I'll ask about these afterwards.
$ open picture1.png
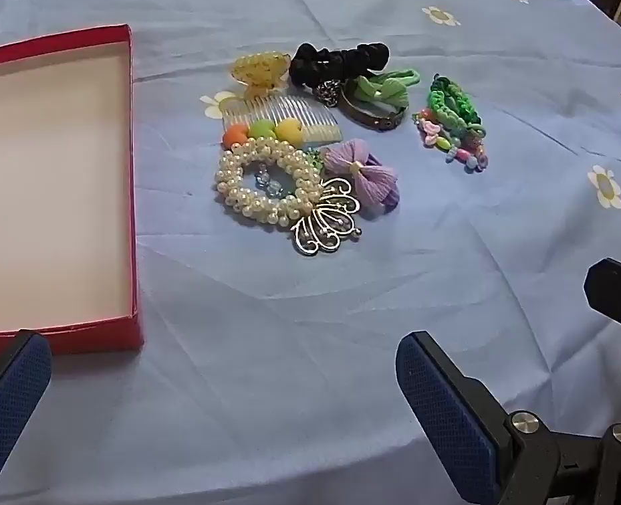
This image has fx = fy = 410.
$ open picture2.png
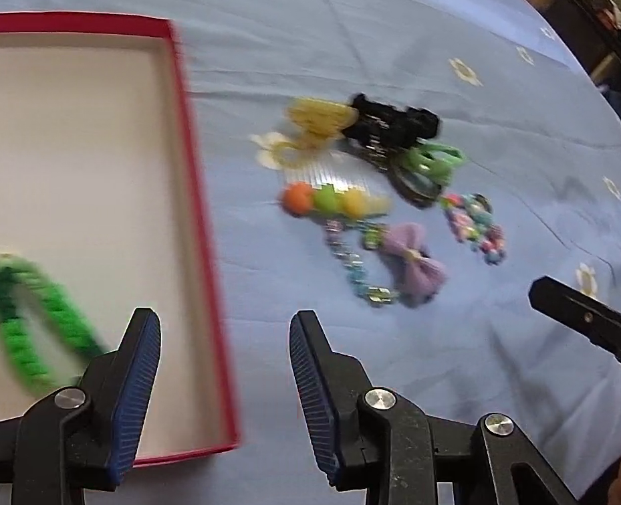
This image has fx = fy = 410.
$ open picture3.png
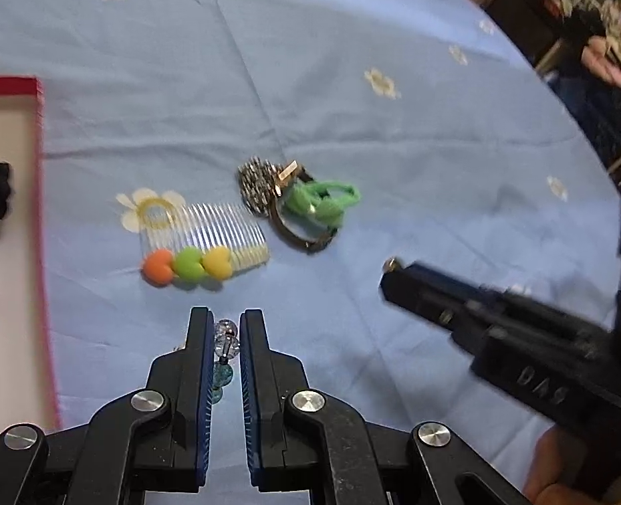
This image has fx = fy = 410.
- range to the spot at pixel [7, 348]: 16.6 centimetres
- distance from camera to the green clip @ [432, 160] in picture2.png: 30.9 centimetres
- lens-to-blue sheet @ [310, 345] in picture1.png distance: 19.1 centimetres
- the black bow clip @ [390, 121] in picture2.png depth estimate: 30.9 centimetres
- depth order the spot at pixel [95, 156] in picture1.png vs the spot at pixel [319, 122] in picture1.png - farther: The spot at pixel [319, 122] in picture1.png
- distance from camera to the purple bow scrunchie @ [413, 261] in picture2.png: 25.3 centimetres
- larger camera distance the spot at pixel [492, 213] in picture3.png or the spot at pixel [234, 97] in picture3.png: The spot at pixel [492, 213] in picture3.png
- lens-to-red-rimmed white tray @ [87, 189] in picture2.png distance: 19.9 centimetres
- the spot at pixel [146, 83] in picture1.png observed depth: 29.0 centimetres
